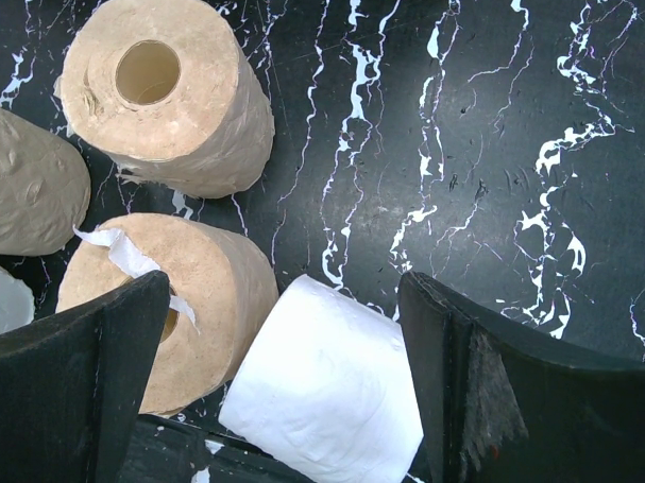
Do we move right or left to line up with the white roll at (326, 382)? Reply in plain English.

The white roll at (326, 382) is positioned to the gripper's right.

